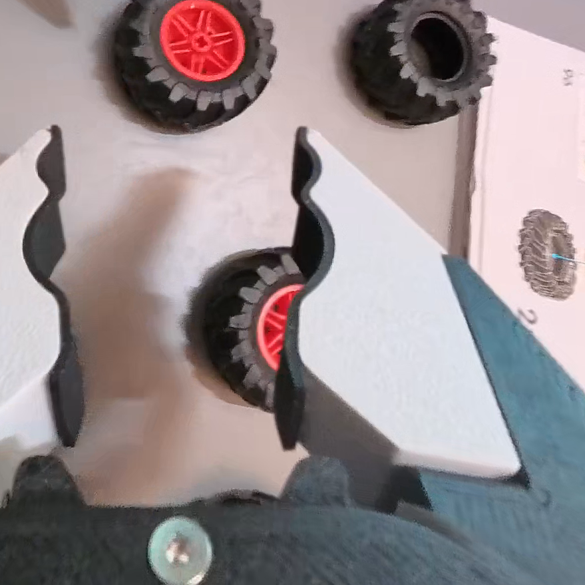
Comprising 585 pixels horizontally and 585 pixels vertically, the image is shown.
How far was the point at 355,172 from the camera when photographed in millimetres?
113

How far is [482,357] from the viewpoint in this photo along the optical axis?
0.08 meters

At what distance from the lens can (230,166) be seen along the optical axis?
0.20 meters

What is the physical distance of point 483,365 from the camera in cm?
8.3

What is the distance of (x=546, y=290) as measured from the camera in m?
0.26

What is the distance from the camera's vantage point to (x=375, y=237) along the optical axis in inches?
3.87

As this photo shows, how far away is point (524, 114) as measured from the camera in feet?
0.86

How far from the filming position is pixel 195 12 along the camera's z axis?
169mm

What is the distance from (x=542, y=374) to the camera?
83 millimetres
